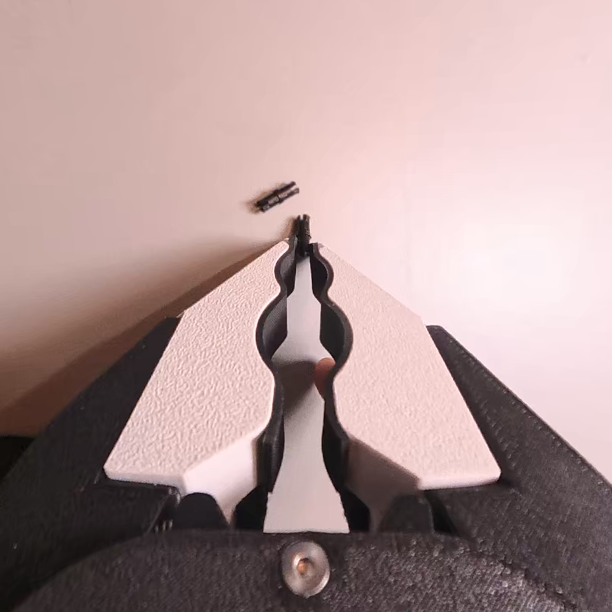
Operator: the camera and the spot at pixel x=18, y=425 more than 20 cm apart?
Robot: No
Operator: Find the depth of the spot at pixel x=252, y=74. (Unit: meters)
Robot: Roughly 0.147 m from the viewpoint.
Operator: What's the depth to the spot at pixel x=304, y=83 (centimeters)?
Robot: Looks like 15.3 cm.
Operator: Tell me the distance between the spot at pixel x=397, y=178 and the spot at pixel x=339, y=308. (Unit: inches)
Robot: Around 3.5 in, point to point.
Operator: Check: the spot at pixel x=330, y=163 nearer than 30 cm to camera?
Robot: Yes
